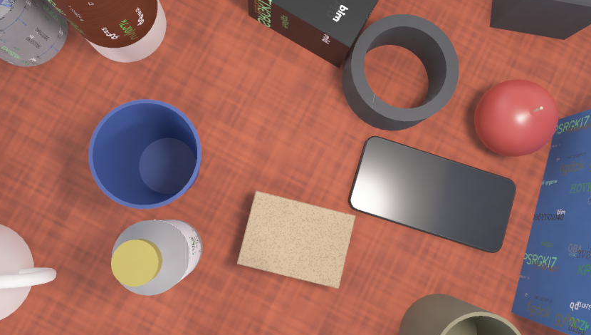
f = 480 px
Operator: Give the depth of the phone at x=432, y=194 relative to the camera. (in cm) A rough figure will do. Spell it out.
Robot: Forty-seven centimetres
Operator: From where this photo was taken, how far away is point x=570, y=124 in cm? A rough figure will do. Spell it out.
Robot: Forty-six centimetres
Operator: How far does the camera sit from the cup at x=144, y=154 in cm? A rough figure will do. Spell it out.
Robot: Forty-six centimetres
